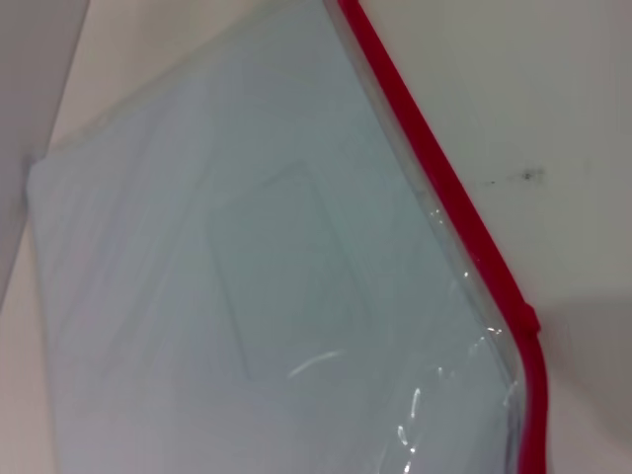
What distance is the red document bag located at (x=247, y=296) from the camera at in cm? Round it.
26
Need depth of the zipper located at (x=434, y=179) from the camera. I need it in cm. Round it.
24
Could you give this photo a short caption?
Clear zip pouch on a pale surface
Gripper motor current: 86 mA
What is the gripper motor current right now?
86 mA
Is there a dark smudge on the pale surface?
Yes, on the right side.
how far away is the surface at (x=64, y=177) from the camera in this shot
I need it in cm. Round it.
35
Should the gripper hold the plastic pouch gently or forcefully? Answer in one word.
Gently
